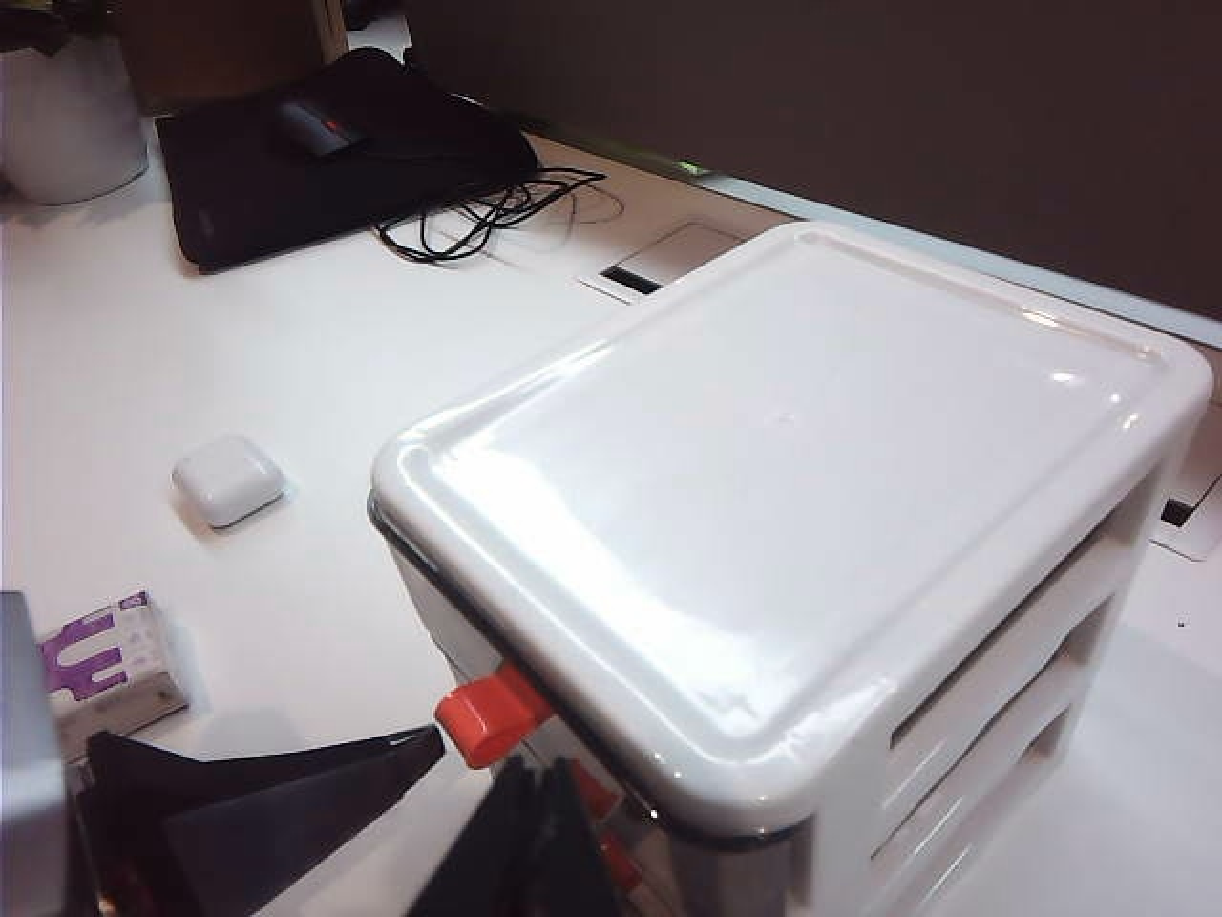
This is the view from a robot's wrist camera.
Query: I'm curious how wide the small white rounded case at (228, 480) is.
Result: Somewhere near 4.2 centimetres.
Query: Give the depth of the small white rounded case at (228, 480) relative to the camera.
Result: I'd estimate 43.7 centimetres.
